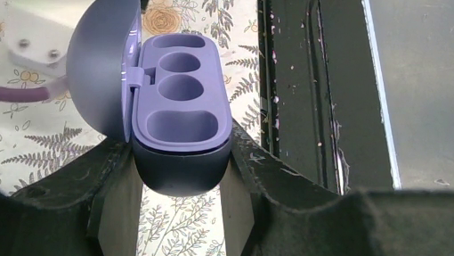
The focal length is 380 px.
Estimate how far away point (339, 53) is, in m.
0.430
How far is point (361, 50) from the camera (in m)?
0.436
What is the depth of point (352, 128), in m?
0.395
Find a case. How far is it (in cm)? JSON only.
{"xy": [147, 89], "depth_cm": 11.1}
